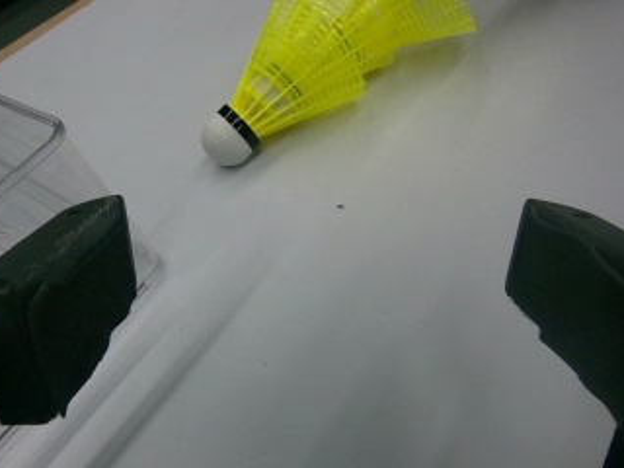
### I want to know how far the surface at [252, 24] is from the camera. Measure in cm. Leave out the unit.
32

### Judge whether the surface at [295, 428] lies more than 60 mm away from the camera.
Yes.

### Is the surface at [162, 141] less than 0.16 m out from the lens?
No.

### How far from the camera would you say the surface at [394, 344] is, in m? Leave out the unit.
0.15

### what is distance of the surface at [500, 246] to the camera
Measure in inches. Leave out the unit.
6

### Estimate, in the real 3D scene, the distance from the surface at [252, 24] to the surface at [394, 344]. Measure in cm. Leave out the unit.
27

